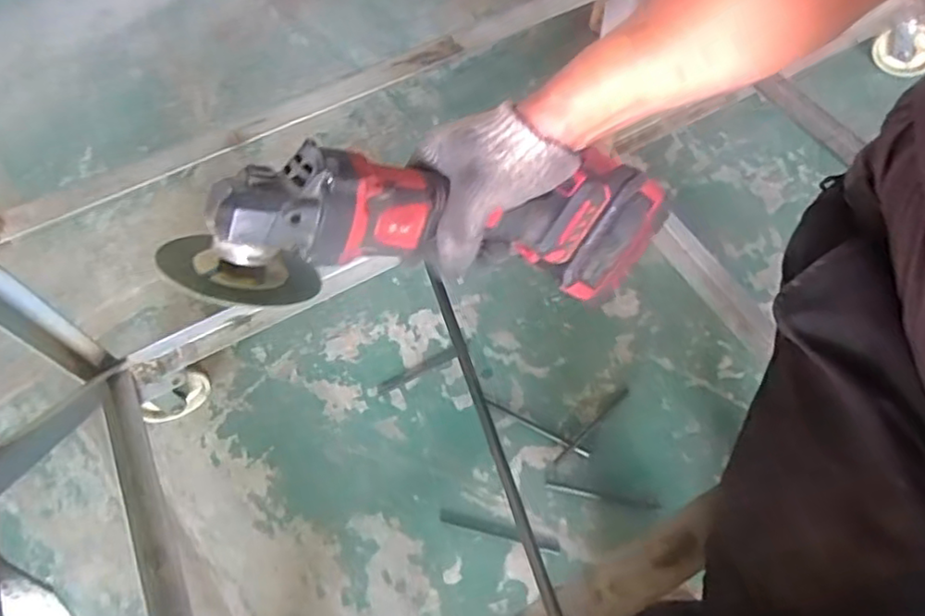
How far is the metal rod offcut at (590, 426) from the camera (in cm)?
104.9
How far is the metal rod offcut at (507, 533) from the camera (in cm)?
97.8
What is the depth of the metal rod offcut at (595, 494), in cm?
99.4
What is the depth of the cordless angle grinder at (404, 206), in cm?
45.5
